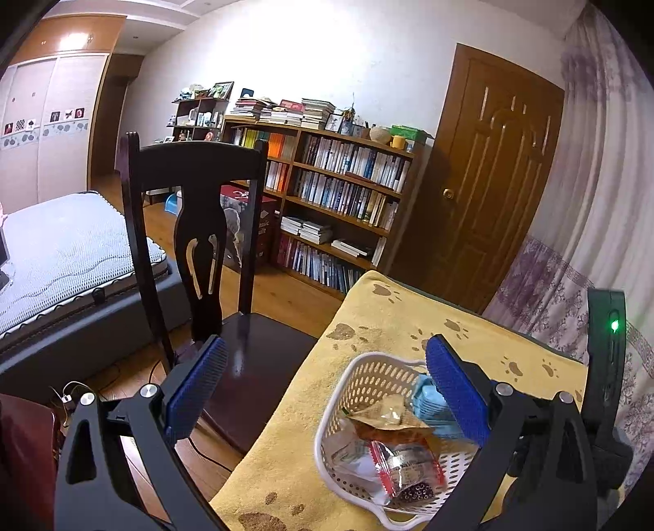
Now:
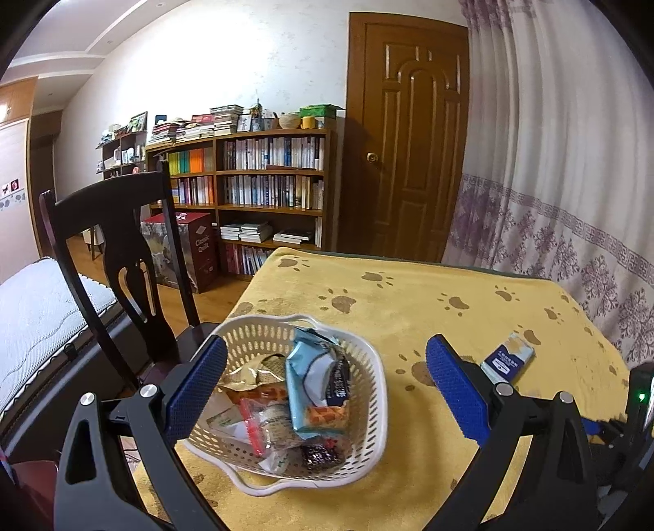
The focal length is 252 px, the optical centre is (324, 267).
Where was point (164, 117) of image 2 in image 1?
[250, 93]
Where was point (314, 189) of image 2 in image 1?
[386, 209]
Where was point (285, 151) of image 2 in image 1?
[368, 163]
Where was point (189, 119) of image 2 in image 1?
[278, 102]
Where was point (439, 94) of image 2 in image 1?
[524, 149]
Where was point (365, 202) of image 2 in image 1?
[430, 235]
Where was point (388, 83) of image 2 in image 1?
[480, 125]
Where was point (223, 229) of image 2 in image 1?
[284, 220]
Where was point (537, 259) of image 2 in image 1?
[574, 339]
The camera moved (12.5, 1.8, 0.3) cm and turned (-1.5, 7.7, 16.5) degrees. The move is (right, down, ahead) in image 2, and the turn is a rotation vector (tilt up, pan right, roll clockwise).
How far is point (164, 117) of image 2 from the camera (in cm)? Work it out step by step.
Same point in image 1: (250, 93)
Lens distortion: too large to triangulate
Depth by eye ≈ 161.9 cm
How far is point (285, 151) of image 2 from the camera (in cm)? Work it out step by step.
Same point in image 1: (368, 163)
Lens distortion: too large to triangulate
Depth by eye ≈ 149.7 cm
